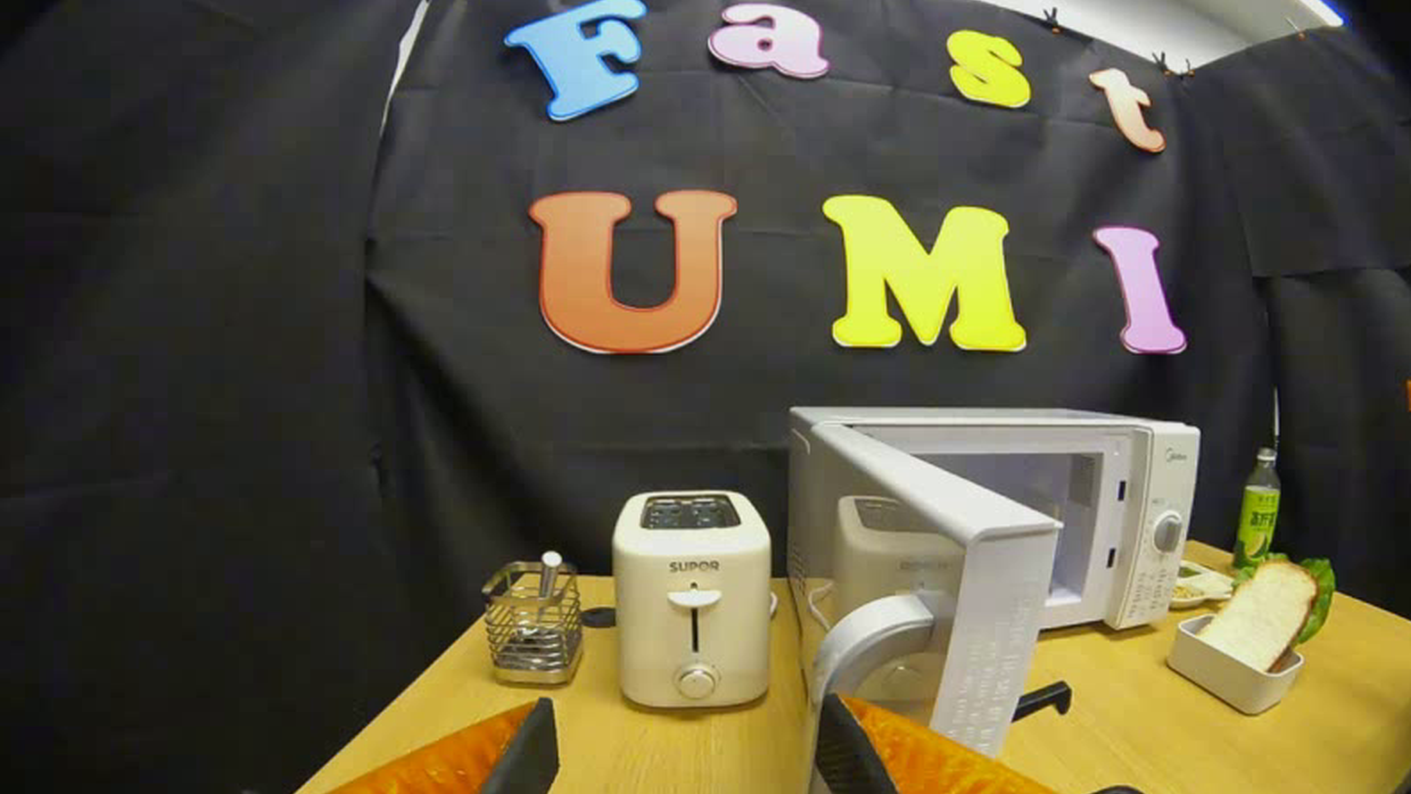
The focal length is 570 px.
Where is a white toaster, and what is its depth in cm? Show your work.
Pixel: (689, 532)
Edge pixels: (616, 601), (771, 596)
Span in pixels = sqrt((771 - 616)^2 + (601 - 596)^2) = 155 px
Actual span ≈ 11.9 cm
Depth = focal length * actual span / span in pixels = 570 * 11.9 / 155 = 43.8 cm
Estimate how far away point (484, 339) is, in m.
0.806
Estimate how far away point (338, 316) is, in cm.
69.3
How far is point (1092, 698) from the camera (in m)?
0.375
